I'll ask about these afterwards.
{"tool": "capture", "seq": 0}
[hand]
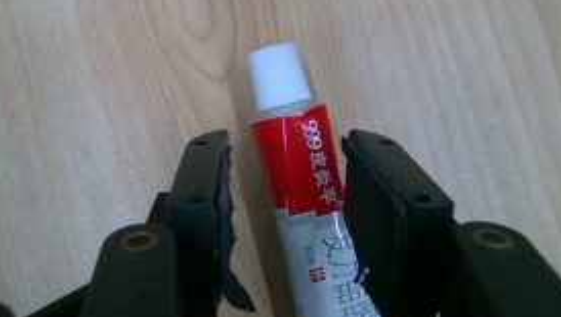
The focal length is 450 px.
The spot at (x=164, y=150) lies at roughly 0.130 m from the camera.
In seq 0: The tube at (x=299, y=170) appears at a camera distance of 0.105 m.
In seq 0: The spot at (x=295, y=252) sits 0.117 m from the camera.
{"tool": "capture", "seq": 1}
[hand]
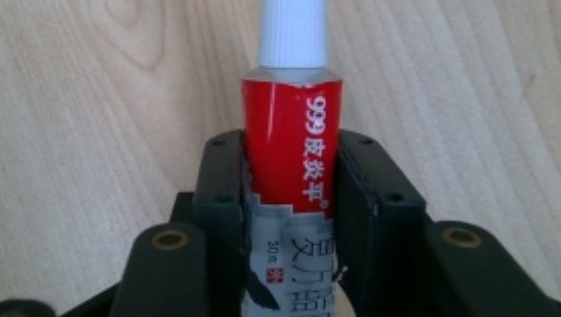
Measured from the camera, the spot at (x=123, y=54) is 0.120 m away.
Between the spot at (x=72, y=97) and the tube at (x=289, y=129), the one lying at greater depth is the spot at (x=72, y=97).
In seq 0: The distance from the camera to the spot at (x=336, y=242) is 0.107 m.
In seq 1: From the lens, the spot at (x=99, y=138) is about 0.120 m away.
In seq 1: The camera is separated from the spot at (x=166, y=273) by 0.062 m.
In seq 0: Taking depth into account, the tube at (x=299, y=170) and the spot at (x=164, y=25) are 0.062 m apart.
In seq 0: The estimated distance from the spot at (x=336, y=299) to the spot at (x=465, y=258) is 0.055 m.
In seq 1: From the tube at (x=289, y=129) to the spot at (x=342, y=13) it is 0.058 m.
